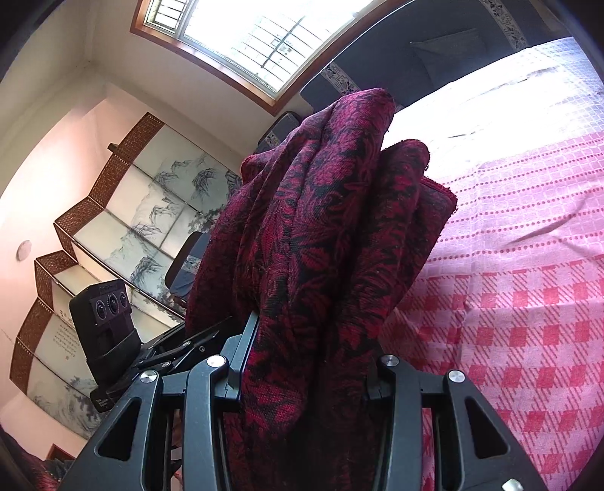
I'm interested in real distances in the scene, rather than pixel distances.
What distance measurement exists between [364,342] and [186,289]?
5.416 feet

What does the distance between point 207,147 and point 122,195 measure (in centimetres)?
91.0

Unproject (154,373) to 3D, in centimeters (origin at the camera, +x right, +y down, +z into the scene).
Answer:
(-5.2, 4.1, 6.4)

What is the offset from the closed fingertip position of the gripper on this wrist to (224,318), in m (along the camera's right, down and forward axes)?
(-0.049, 0.002, 0.008)

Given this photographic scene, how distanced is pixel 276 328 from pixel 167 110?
8.088 ft

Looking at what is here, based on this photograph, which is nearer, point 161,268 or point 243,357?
point 243,357

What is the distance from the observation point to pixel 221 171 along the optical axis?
1.949 m

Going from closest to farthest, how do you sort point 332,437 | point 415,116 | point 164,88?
point 332,437 < point 415,116 < point 164,88

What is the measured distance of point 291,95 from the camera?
51.59 inches

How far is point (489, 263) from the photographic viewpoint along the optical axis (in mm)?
107

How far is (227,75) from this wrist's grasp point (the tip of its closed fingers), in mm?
1884

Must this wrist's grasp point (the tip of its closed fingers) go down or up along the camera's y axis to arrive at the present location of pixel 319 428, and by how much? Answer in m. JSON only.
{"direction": "down", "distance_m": 0.029}

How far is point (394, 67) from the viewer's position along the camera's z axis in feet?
2.452

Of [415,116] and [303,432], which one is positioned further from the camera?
[415,116]

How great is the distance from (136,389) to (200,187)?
2124 millimetres

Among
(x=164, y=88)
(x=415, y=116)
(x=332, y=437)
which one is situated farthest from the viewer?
(x=164, y=88)

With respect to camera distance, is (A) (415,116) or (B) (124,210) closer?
(A) (415,116)

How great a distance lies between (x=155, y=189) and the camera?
171.6cm

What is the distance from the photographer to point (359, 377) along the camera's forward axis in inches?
2.68

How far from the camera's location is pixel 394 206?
0.248 ft

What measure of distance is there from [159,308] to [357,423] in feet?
6.847

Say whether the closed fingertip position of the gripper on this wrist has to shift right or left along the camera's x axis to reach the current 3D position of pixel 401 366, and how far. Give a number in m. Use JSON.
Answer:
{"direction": "right", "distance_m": 0.034}

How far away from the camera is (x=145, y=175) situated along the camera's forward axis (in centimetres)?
165.4

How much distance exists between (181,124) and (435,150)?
2.272 m

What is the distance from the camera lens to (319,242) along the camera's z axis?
74mm

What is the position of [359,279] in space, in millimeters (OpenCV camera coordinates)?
(19, 7, 74)

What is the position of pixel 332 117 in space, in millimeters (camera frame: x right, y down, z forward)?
(15, -67, 97)
